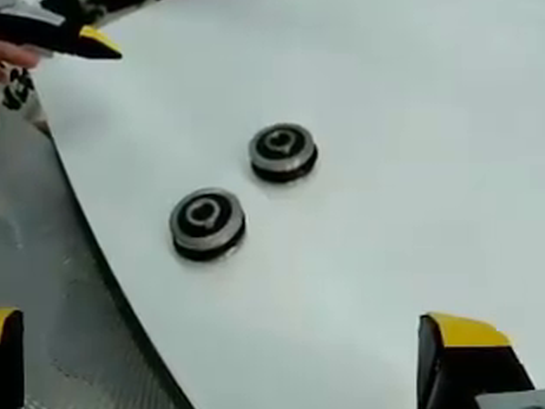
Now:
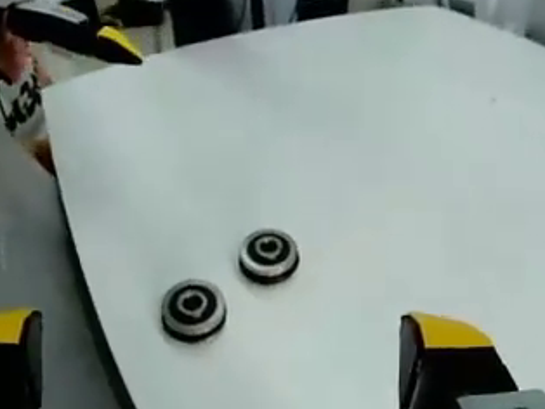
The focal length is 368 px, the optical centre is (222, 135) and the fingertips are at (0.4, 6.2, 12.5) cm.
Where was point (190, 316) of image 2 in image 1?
[202, 227]
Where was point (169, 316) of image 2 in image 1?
[179, 232]
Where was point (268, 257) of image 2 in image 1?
[281, 151]
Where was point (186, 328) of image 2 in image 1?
[200, 242]
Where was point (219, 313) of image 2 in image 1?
[235, 219]
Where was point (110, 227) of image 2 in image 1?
[108, 164]
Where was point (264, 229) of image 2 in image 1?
[273, 125]
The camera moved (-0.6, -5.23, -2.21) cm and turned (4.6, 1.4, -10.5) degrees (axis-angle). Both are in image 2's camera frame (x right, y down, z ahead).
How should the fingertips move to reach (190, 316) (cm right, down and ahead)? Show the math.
In image 1: (202, 227)
Lens distortion: too large to triangulate
Estimated depth ≈ 21.0 cm
Right of the camera ≈ -2.0 cm
Down from the camera ≈ 11.3 cm
Offset = (right, down, depth) - fingertips = (-2.0, 11.3, 21.0) - (0.4, 6.2, 12.5) = (-2.4, 5.1, 8.5) cm
Would closing now pinch that exact spot? no
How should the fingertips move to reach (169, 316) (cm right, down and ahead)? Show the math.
In image 1: (179, 232)
Lens distortion: too large to triangulate
Estimated depth ≈ 21.3 cm
Right of the camera ≈ -3.4 cm
Down from the camera ≈ 11.6 cm
Offset = (right, down, depth) - fingertips = (-3.4, 11.6, 21.3) - (0.4, 6.2, 12.5) = (-3.8, 5.4, 8.8) cm
Would closing now pinch that exact spot? no
